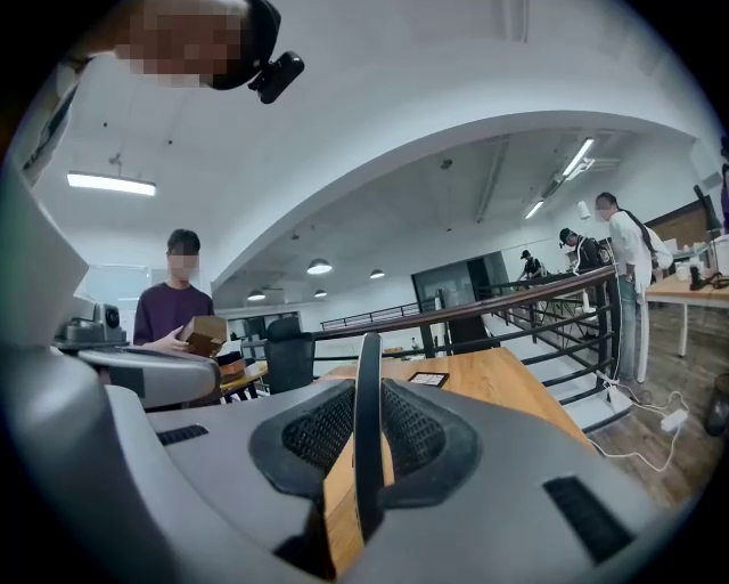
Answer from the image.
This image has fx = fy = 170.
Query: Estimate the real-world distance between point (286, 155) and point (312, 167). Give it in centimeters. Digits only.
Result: 65.0
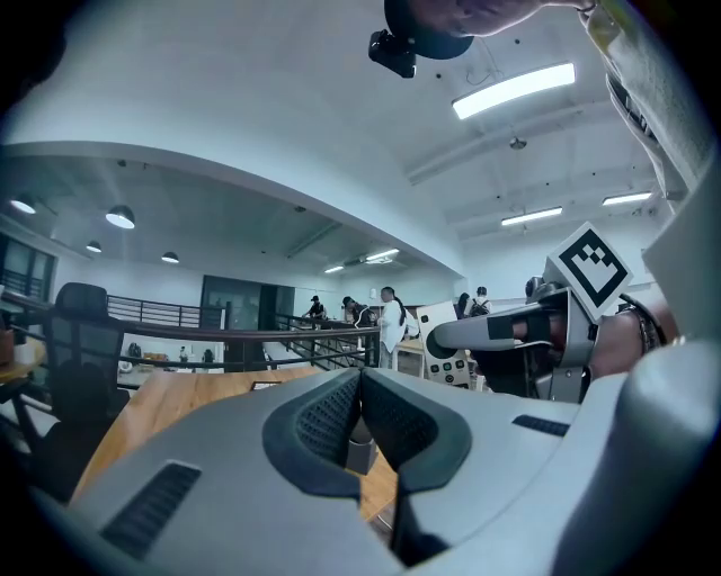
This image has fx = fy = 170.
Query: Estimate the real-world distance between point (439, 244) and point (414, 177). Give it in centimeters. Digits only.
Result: 157.6
